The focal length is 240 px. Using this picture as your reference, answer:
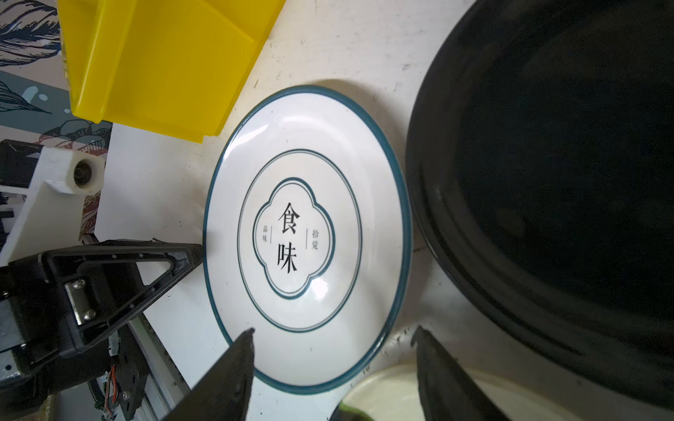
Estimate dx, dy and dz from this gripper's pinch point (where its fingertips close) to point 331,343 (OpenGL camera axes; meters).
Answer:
(-0.003, -0.024, -0.043)

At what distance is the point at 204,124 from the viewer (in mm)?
220

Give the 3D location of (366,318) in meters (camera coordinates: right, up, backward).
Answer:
(0.017, -0.055, -0.127)

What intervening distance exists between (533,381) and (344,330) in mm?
86

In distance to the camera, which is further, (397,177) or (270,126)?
(270,126)

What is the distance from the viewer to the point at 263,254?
184mm

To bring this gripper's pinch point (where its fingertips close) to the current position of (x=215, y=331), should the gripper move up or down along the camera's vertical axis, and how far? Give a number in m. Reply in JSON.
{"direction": "down", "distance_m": 0.057}

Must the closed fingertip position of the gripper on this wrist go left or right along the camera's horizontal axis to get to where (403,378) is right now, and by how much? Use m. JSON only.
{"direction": "right", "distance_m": 0.031}

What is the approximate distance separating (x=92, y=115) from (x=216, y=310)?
157 mm

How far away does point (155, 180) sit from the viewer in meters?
0.320

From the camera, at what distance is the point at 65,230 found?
183 millimetres

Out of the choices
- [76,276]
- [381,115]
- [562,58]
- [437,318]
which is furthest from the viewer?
[76,276]

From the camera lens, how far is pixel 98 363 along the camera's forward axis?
1.018ft

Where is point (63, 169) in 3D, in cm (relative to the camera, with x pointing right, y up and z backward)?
(-20.0, 2.6, -17.3)

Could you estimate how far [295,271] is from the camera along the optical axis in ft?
0.540

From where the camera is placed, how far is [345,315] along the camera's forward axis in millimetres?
139

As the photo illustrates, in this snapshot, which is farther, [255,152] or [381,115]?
[255,152]

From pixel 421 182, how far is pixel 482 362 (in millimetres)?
80

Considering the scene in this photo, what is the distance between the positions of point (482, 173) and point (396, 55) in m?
0.082

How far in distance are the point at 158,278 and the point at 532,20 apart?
26.2cm

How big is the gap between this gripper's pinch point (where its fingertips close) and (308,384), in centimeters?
6.2

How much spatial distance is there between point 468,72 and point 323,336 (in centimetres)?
14.9

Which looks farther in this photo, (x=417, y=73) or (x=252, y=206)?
(x=252, y=206)

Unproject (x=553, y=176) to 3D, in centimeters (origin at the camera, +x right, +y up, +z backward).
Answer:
(8.5, 1.1, -9.2)

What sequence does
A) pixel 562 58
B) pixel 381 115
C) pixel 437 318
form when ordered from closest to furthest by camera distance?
pixel 562 58
pixel 437 318
pixel 381 115

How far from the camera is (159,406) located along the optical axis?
0.269 meters

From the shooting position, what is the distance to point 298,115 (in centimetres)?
15.9
